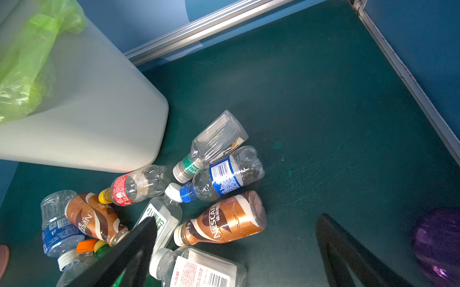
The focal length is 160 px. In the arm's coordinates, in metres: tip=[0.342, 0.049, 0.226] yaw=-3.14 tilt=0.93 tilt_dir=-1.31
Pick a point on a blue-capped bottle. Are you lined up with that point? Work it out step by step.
Blue-capped bottle: pixel (238, 169)
Going straight down, the gripper lands at: (268, 213)
Gap right in the picture ≈ -0.037 m
Gap up in the picture ≈ 0.062 m
Picture right, in the arm's axes = (cos(yaw), sin(yaw)) = (cos(-3.14), sin(-3.14)) = (-1.000, -0.002)
Picture up, in the arm's axes = (-sin(yaw), cos(yaw)) = (0.002, -1.000)
Move = gap right × picture right + gap up × picture up = -0.037 × (-1.000, -0.002) + 0.062 × (0.002, -1.000) = (0.037, -0.062) m
Target = tip + move = (0.342, 0.049) + (0.037, -0.062) = (0.379, -0.013) m
Length of the move = √(0.037² + (-0.062)²) = 0.072 m
Lined up (within 0.02 m)? 0.072 ≥ 0.02, so no
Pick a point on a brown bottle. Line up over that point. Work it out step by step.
Brown bottle: pixel (233, 219)
Going straight down, the gripper lands at: (268, 213)
Gap right in the picture ≈ -0.044 m
Gap up in the picture ≈ -0.007 m
Picture right, in the arm's axes = (cos(yaw), sin(yaw)) = (cos(-3.14), sin(-3.14)) = (-1.000, -0.002)
Picture up, in the arm's axes = (-sin(yaw), cos(yaw)) = (0.002, -1.000)
Move = gap right × picture right + gap up × picture up = -0.044 × (-1.000, -0.002) + (-0.007) × (0.002, -1.000) = (0.044, 0.007) m
Target = tip + move = (0.342, 0.049) + (0.044, 0.007) = (0.386, 0.056) m
Length of the move = √(0.044² + 0.007²) = 0.045 m
Already lined up (within 0.02 m)? 0.045 ≥ 0.02, so no
